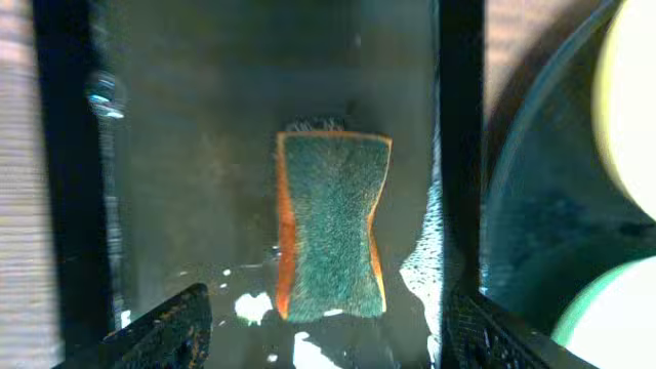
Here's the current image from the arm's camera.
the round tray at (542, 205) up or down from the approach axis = Down.
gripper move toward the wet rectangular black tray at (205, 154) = 64 mm to the left; 11 mm up; 91 mm forward.
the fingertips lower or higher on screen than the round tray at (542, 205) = Lower.
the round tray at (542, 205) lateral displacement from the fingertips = 128 mm to the right.
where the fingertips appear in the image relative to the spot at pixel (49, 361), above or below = Above.
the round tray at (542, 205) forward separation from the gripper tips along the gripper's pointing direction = 103 mm.
